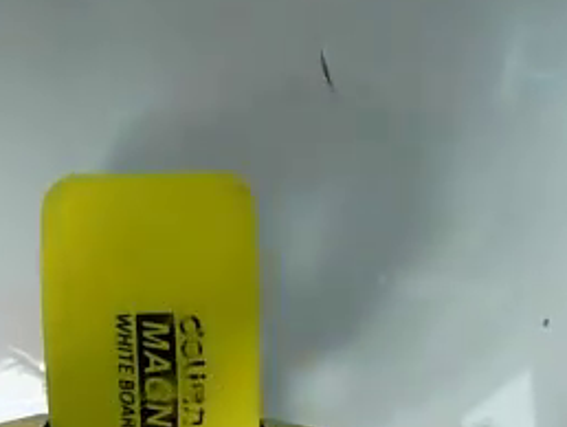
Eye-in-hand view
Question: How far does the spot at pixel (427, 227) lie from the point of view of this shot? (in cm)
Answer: I'd estimate 16.8 centimeters.

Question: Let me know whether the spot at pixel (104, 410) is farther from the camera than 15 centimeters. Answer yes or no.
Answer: no

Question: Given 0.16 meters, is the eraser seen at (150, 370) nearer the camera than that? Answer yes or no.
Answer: yes

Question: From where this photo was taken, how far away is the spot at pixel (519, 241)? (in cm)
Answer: Somewhere near 18.0 centimeters.

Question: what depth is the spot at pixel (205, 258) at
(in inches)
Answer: Somewhere near 3.7 inches.

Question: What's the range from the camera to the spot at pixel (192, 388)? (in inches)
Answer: I'd estimate 3.4 inches.

